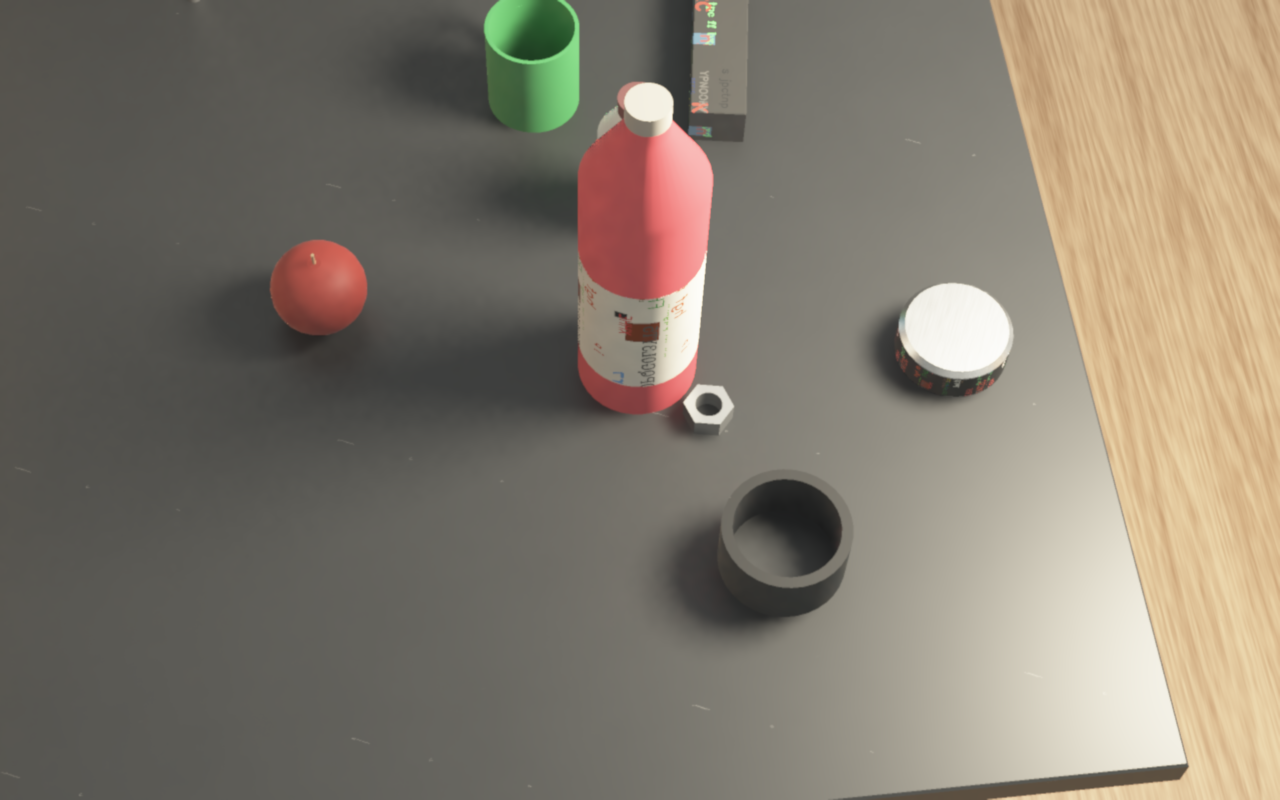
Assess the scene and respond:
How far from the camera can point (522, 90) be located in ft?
5.280

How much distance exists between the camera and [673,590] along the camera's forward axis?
1454mm

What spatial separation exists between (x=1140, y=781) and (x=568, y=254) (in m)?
0.575

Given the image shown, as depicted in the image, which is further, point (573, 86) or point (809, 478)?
point (573, 86)

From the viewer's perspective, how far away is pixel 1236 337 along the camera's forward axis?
2.499 metres

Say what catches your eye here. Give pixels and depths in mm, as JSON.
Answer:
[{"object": "can", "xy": [953, 339], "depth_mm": 1524}, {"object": "nut", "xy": [711, 398], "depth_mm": 1523}]

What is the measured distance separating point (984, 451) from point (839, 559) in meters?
0.170

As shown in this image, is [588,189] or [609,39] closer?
[588,189]

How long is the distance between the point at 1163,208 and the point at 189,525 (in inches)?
60.08

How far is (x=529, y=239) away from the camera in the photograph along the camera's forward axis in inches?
63.06

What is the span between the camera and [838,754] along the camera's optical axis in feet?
4.577

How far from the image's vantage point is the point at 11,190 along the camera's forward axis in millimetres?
1613

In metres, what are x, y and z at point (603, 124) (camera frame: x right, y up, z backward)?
(-0.027, 0.204, -1.529)

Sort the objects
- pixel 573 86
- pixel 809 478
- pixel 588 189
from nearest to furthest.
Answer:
pixel 588 189 < pixel 809 478 < pixel 573 86

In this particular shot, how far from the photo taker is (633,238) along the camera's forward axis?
133.1 centimetres

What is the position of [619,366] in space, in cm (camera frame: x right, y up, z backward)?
(-1.5, 2.4, -147.1)

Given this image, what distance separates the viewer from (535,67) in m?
1.585

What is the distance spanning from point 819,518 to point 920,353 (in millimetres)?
148
